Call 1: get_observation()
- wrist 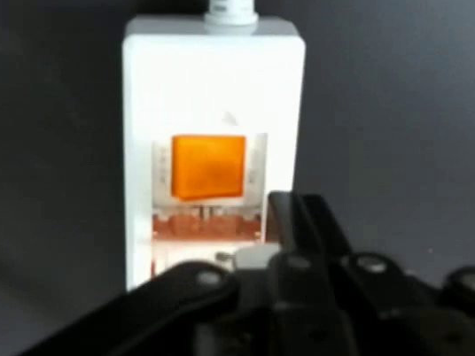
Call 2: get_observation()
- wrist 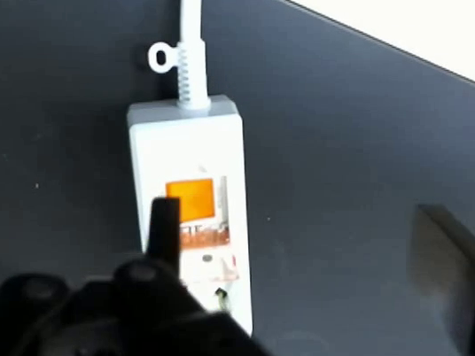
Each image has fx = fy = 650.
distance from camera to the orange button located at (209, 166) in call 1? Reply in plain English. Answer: The distance from the camera to the orange button located at (209, 166) in call 1 comes out to 0.181 m.
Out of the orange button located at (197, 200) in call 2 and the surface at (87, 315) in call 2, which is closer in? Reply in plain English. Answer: Depth-wise, of the orange button located at (197, 200) in call 2 and the surface at (87, 315) in call 2, the nearer is the surface at (87, 315) in call 2.
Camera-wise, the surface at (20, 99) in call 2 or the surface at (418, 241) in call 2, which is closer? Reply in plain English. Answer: When the surface at (20, 99) in call 2 and the surface at (418, 241) in call 2 are compared by distance to the camera, the closer is the surface at (418, 241) in call 2.
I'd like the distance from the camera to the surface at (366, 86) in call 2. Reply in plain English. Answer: The surface at (366, 86) in call 2 lies at roughly 0.328 m from the camera.
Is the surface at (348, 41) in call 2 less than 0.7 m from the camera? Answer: Yes
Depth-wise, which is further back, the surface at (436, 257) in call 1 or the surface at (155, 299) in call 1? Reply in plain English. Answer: Comparing the surface at (436, 257) in call 1 with the surface at (155, 299) in call 1, the object at greater depth is the surface at (436, 257) in call 1.
